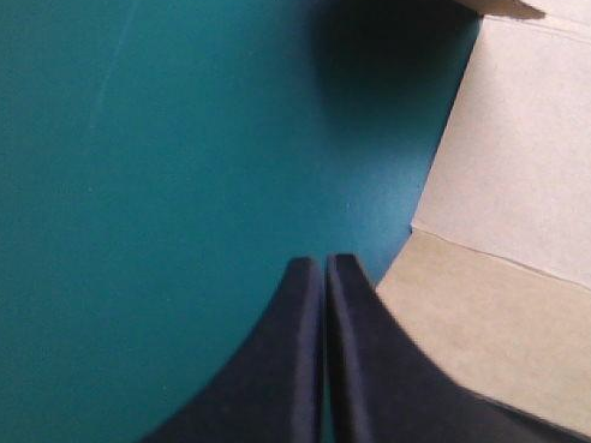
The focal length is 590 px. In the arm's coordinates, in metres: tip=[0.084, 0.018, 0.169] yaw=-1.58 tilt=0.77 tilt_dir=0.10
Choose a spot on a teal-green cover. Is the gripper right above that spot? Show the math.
Teal-green cover: pixel (118, 126)
Spot straight below the gripper: (352, 340)
Offset right in the picture ≈ -0.097 m
Offset up in the picture ≈ 0.092 m
Picture right, in the arm's axes = (cos(yaw), sin(yaw)) = (cos(-1.58), sin(-1.58)) = (-0.009, -1.000)
Picture up, in the arm's axes = (-sin(yaw), cos(yaw)) = (1.000, -0.009)
Move = offset right · picture right + offset up · picture up = -0.097 · (-0.009, -1.000) + 0.092 · (1.000, -0.009) = (0.093, 0.096) m
New position = tip + move = (0.084, 0.018) + (0.093, 0.096) = (0.177, 0.114) m
Length of the move = √(0.093² + 0.096²) = 0.134 m
Lined up (within 0.02 m)? 0.134 ≥ 0.02, so no
